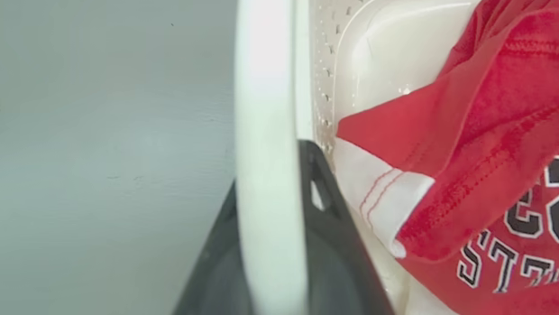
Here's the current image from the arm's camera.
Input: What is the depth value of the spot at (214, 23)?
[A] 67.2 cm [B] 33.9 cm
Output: [B]
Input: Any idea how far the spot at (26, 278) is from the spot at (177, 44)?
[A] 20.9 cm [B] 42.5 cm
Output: [A]
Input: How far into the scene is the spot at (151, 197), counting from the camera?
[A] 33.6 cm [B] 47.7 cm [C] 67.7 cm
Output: [A]
